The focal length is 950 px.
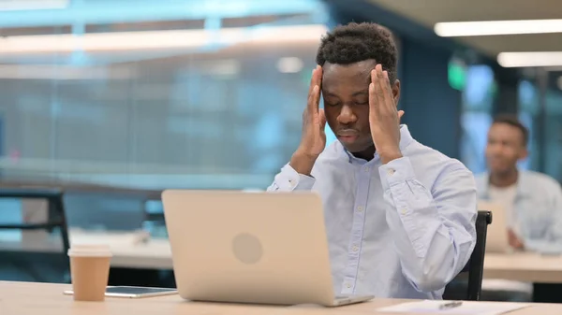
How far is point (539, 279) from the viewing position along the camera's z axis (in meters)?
3.39

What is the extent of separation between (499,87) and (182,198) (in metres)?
9.96

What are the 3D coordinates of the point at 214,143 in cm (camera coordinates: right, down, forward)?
(-58, -12, 830)

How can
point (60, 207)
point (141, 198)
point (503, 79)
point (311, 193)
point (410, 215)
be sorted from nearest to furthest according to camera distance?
point (311, 193), point (410, 215), point (60, 207), point (141, 198), point (503, 79)

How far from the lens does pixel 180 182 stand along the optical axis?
8312 millimetres

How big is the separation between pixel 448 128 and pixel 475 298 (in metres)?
8.88

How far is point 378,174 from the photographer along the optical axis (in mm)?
2334

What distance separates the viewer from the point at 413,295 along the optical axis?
2281 millimetres

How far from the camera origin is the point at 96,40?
8328 millimetres

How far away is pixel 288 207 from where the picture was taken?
5.53ft

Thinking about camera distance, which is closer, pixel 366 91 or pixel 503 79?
pixel 366 91

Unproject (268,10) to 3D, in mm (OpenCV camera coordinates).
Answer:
(-113, -1312, 8430)

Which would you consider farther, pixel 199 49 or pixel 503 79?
pixel 503 79

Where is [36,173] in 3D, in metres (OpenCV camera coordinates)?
(-2.13, 0.14, 8.21)

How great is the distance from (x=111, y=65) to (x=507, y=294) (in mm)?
4855

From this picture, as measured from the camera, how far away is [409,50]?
10.7 m

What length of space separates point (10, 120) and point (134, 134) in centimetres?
107

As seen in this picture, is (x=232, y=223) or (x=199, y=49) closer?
(x=232, y=223)

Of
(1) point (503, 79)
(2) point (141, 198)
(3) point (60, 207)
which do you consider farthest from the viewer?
(1) point (503, 79)

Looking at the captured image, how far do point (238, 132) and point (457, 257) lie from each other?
629 centimetres

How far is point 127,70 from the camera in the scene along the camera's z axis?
8344 millimetres

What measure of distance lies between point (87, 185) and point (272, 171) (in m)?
1.62

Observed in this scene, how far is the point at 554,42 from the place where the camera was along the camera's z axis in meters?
9.90
